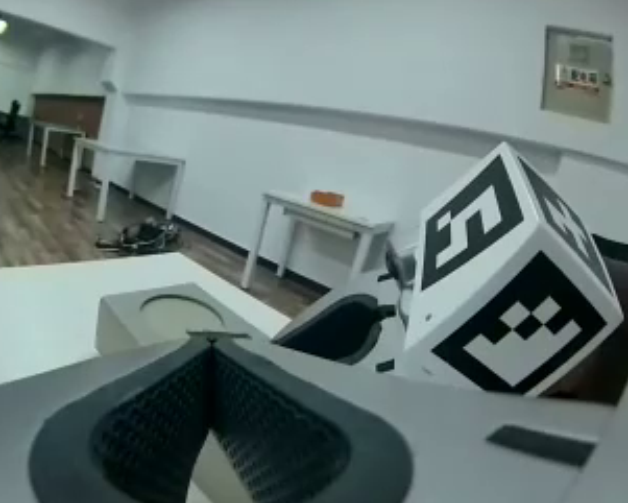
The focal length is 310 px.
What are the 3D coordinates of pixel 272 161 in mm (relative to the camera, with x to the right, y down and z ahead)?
(-345, -786, 2712)

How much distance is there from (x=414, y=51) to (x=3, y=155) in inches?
234.05

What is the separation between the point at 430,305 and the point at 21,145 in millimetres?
7209

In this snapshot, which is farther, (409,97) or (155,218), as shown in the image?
(155,218)

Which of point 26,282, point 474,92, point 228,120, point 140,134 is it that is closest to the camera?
point 26,282

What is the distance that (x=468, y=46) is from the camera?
190.2 centimetres

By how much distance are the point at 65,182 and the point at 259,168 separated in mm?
2807

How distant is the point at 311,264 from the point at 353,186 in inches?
28.03

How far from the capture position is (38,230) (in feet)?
6.099

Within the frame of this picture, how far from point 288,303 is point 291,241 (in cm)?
60.9

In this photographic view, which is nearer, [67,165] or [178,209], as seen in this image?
[178,209]

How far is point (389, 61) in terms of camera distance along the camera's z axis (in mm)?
2128

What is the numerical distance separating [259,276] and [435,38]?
7.343 feet

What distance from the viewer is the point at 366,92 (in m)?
2.236

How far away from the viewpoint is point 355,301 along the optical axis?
214 mm

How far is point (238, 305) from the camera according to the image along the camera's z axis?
1.579 ft

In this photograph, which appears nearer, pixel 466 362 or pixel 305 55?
pixel 466 362

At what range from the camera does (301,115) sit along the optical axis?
2.534m

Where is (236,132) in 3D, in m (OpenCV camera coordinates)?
(-0.702, -1.136, 2.822)

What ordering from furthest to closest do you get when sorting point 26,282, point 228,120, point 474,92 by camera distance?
point 228,120
point 474,92
point 26,282

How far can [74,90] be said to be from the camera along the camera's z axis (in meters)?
3.944

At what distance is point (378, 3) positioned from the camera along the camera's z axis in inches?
81.03

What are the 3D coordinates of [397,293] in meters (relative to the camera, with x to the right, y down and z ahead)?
(0.049, 0.025, 0.197)
